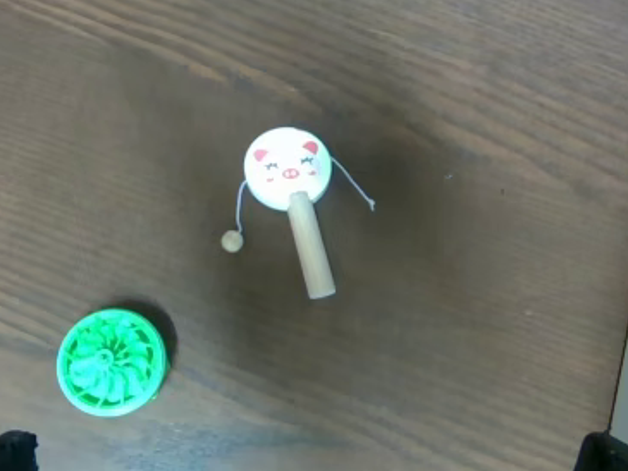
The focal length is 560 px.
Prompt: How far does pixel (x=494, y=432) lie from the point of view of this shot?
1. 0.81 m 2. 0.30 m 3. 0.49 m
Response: 2.

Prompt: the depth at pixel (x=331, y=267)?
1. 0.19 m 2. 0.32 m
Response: 2.

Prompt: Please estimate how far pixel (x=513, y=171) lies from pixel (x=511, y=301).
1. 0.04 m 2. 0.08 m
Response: 2.

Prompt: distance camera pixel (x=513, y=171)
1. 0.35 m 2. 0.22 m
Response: 1.

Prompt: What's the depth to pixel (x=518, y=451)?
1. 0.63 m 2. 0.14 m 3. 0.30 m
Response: 3.

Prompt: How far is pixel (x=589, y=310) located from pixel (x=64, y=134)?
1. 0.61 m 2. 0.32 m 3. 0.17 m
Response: 2.

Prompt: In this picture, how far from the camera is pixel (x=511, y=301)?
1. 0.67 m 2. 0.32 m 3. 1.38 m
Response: 2.

